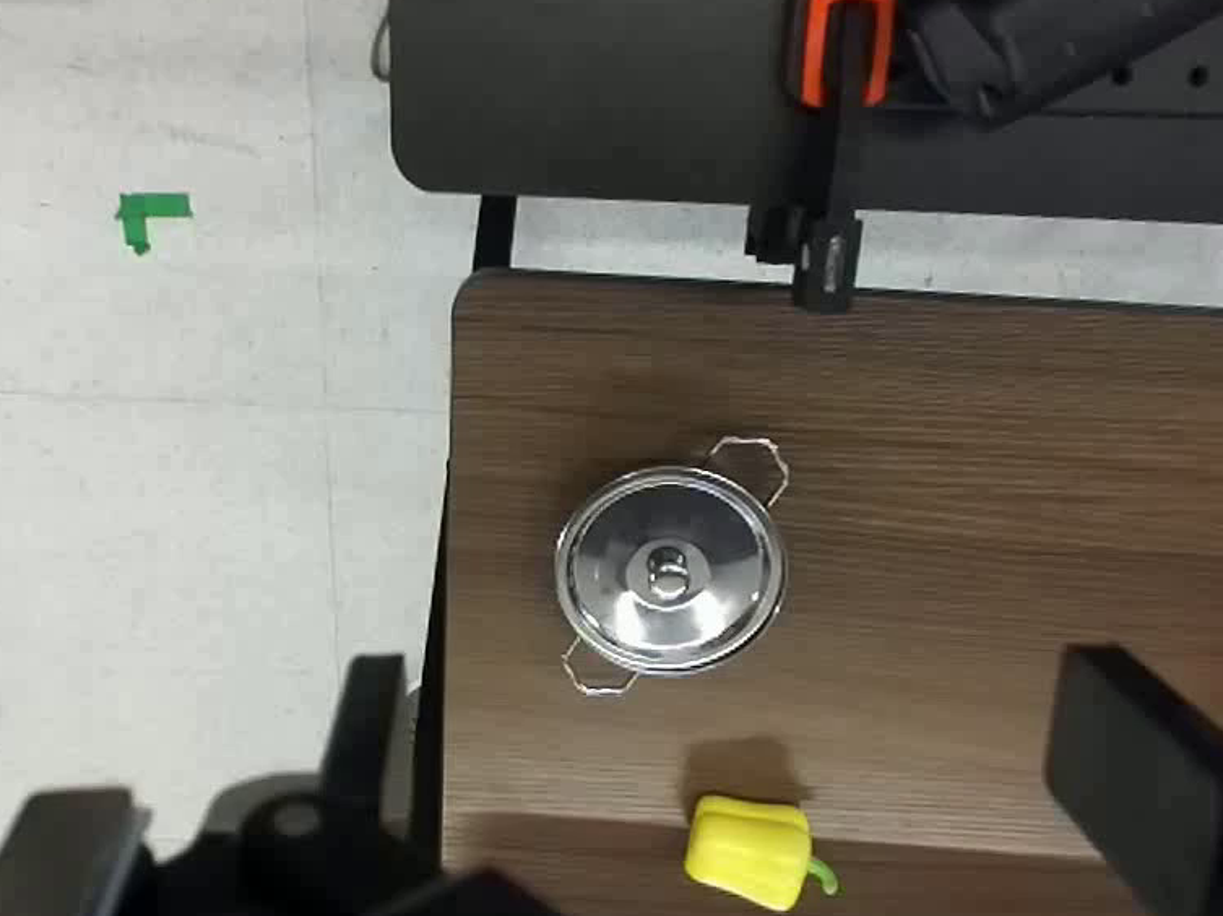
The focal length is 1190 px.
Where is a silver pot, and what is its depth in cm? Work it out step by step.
Pixel: (668, 543)
Opposite edges: (562, 610), (777, 530)
Size in pixels = √((777 - 562)² + (610 - 530)²) = 229 px
True size ≈ 10.1 cm
Depth = focal length × true size / size in pixels = 1190 × 10.1 / 229 = 52.5 cm
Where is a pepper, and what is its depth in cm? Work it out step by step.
Pixel: (747, 848)
Opposite edges: (757, 902), (771, 804)
Size in pixels = √((771 - 757)² + (902 - 804)²) = 99 px
True size ≈ 5.2 cm
Depth = focal length × true size / size in pixels = 1190 × 5.2 / 99 = 62.5 cm
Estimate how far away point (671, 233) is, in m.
1.116
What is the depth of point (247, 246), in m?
1.228
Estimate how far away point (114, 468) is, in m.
1.355
